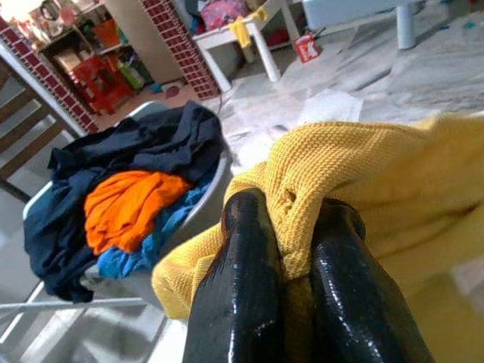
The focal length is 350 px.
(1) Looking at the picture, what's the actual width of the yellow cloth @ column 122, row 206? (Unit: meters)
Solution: Approx. 0.156 meters
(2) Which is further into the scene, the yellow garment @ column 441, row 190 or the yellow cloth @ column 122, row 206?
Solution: The yellow cloth
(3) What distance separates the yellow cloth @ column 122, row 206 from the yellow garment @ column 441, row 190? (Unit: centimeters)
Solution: Approx. 53.3 centimeters
